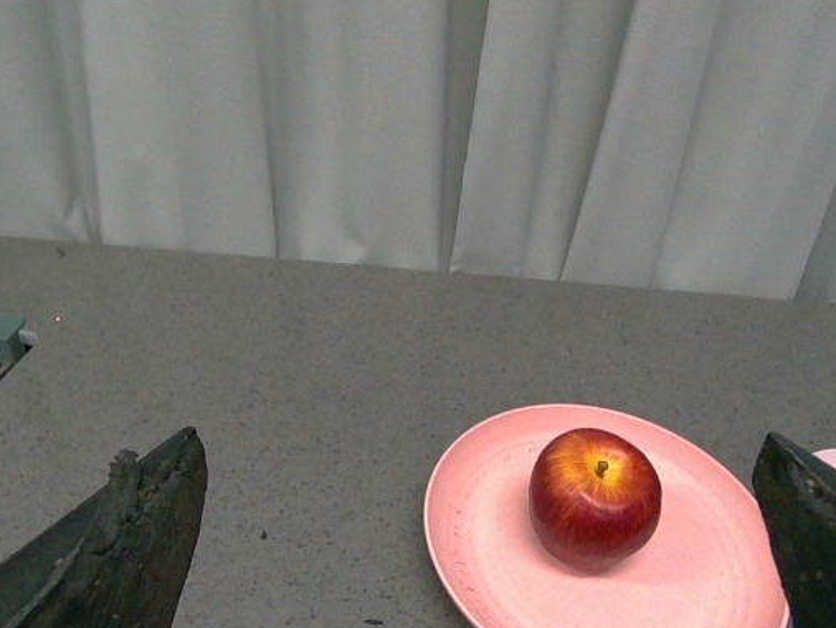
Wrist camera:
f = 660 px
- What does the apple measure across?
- 7.7 cm.
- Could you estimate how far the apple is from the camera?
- 38.4 cm.
